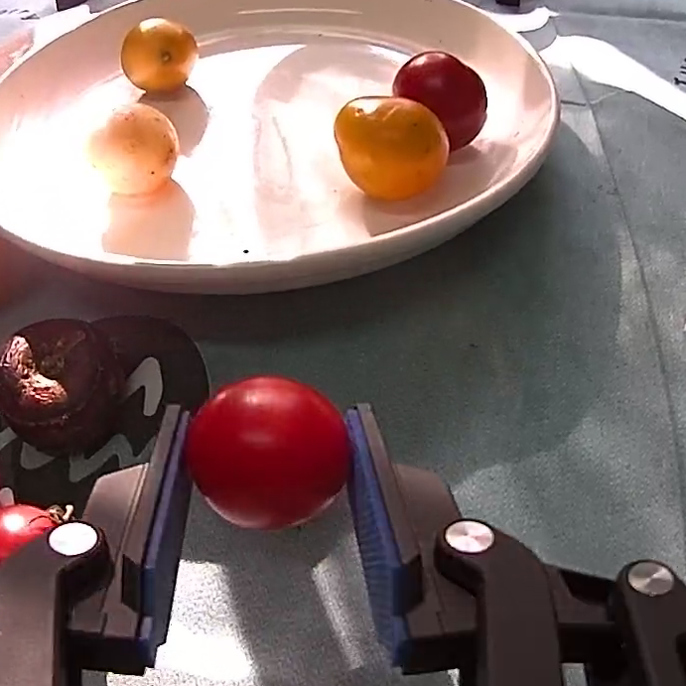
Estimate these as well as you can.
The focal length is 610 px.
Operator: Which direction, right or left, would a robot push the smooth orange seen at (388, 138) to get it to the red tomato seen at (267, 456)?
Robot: left
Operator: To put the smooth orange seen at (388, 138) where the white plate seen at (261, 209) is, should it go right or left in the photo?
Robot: left
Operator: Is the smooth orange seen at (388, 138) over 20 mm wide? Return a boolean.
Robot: true
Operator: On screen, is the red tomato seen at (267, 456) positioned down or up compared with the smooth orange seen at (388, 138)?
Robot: down
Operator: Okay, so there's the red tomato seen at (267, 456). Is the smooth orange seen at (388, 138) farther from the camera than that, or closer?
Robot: farther
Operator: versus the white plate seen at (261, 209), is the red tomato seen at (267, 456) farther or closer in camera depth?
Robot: closer
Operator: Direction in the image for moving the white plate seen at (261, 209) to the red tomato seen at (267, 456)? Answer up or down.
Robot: down
